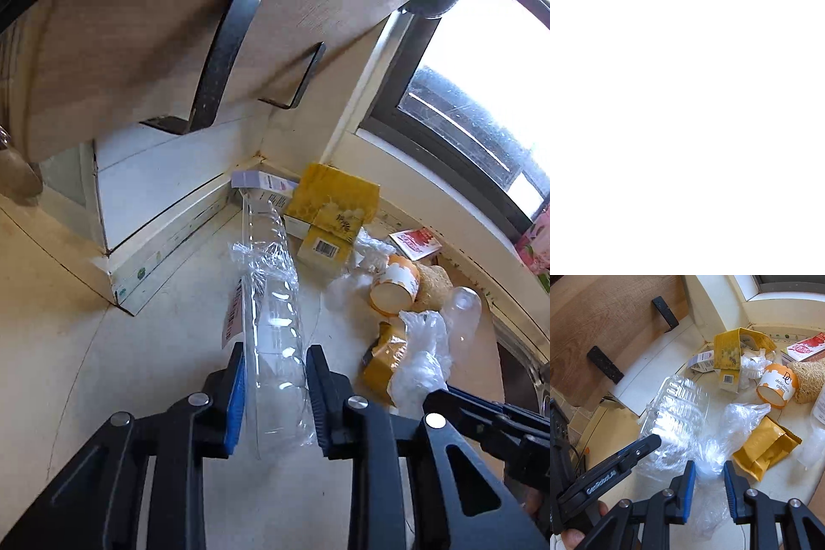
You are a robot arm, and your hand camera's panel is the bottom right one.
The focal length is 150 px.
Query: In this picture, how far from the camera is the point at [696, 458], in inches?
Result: 4.9 inches
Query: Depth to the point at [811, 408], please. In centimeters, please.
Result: 15.9 centimeters
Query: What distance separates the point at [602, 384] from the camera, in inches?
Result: 9.0 inches
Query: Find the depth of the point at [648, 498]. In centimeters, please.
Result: 23.1 centimeters
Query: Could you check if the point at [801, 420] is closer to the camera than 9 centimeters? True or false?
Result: False
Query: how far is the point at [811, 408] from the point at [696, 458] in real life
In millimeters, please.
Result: 185 millimeters
